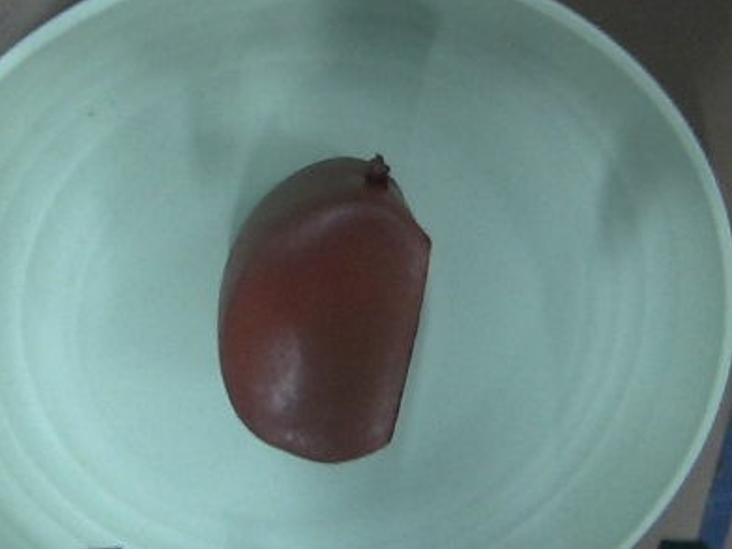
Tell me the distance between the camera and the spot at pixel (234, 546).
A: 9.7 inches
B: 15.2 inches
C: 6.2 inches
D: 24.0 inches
A
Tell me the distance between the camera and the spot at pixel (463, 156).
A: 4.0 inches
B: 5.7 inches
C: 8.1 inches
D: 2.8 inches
C
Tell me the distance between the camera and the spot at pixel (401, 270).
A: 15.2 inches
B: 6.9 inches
B
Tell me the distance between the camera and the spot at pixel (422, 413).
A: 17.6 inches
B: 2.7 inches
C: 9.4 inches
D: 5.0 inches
C
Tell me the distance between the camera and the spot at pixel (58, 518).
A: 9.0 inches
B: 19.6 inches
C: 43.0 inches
A
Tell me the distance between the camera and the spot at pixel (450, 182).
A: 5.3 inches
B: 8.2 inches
B
